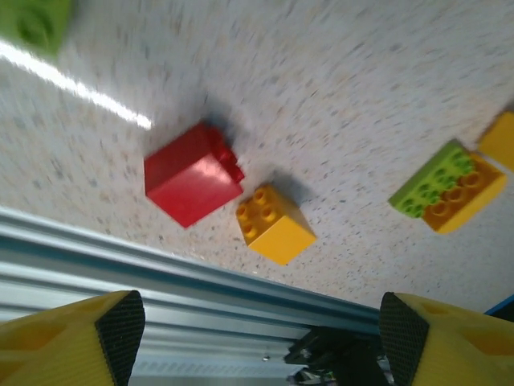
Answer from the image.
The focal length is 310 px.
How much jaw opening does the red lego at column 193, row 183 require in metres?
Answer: About 0.05 meters.
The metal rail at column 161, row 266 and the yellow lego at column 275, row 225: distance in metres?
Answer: About 0.11 meters.
